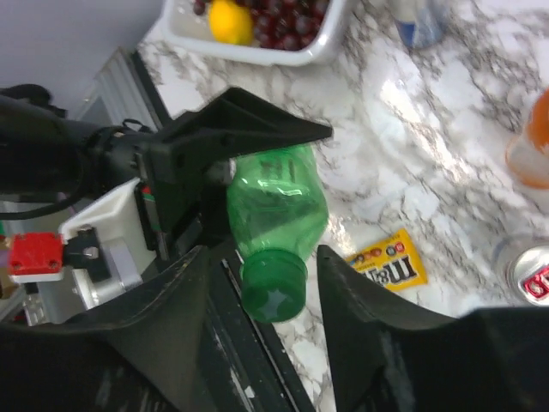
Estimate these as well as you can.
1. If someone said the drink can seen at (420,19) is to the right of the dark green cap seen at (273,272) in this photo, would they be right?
Yes.
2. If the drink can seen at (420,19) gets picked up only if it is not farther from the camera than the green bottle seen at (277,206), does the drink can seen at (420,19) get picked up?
No.
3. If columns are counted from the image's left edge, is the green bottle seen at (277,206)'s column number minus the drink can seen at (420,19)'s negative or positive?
Negative.
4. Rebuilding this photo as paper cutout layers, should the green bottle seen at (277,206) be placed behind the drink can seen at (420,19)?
No.
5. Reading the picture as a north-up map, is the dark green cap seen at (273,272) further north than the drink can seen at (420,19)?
No.
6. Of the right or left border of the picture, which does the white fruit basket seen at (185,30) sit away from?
Right.
